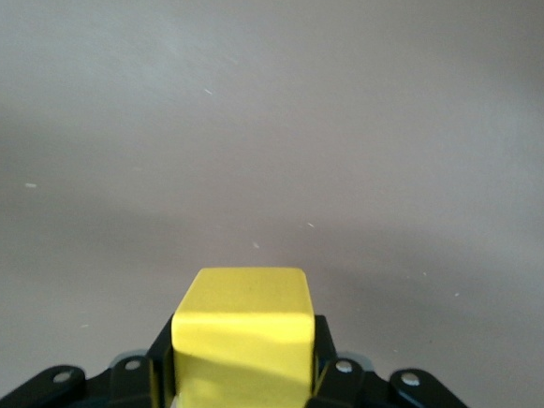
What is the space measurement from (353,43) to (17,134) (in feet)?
1.028

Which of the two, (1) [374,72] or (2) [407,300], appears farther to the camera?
(2) [407,300]

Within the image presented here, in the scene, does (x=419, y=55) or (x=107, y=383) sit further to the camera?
(x=419, y=55)

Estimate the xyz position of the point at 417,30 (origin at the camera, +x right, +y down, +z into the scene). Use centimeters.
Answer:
(12.0, -14.3, 29.5)

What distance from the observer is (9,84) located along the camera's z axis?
326 mm

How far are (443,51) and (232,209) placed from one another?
0.733ft

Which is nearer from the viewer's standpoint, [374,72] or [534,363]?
[374,72]

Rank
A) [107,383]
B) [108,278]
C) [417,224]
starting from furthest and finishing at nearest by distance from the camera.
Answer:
[108,278] → [417,224] → [107,383]

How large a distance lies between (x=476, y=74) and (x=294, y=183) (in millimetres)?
177

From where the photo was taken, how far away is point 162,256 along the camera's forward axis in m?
0.345

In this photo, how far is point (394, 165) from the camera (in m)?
0.315

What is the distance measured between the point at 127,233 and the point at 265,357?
0.256 metres

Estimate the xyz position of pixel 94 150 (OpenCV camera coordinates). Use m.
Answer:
(-0.163, -0.049, 0.331)

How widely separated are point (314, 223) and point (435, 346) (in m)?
0.168

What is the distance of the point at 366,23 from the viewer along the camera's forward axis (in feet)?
0.973

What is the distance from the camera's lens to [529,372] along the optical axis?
0.340 metres

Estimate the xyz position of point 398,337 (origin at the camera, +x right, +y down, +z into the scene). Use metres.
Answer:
(0.120, 0.127, 0.343)

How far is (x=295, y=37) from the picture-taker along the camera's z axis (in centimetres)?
30.2

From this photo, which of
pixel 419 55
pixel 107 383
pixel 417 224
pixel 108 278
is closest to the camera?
pixel 107 383

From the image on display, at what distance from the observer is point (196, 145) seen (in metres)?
0.324

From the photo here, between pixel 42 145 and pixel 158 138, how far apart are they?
0.111 m

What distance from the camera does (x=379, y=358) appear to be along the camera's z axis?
348 mm

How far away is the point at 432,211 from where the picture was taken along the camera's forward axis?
1.048 ft
